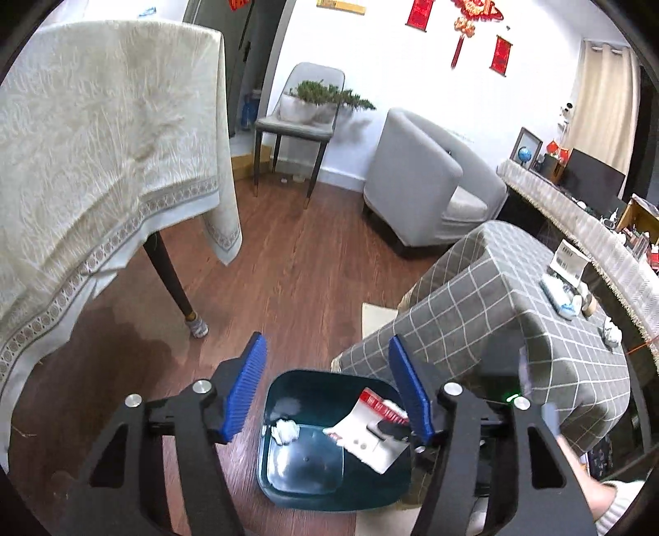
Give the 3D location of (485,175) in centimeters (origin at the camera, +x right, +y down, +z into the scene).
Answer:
(94.4, -58.0, 121.6)

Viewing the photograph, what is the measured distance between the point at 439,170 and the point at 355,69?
97.2 cm

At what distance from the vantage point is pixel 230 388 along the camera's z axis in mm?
76

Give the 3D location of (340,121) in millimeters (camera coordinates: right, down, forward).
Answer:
(87, -1000, 1459)

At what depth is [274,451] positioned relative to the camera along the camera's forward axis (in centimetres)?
46.4

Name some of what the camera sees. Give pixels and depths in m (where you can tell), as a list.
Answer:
- cream cloth (103, 165)
- dark teal trash bin (288, 487): 0.405 m
- plant (305, 120): 1.191 m
- grey checked table (515, 313): 0.239 m
- crumpled white tissue (285, 431): 0.492 m
- grey armchair (428, 182): 0.958 m

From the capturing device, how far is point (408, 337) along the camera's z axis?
393mm

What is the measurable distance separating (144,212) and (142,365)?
0.516 m

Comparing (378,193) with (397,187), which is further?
(378,193)

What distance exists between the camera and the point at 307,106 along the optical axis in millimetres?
1114

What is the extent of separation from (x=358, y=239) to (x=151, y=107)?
44.13 inches

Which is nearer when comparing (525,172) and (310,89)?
(310,89)

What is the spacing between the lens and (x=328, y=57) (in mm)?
1174

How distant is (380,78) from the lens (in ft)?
4.053

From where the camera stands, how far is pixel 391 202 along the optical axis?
1.185 m

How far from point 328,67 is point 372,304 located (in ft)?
4.705

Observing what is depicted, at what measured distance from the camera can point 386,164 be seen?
1.158m

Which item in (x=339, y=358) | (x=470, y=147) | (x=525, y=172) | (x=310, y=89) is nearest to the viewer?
(x=339, y=358)
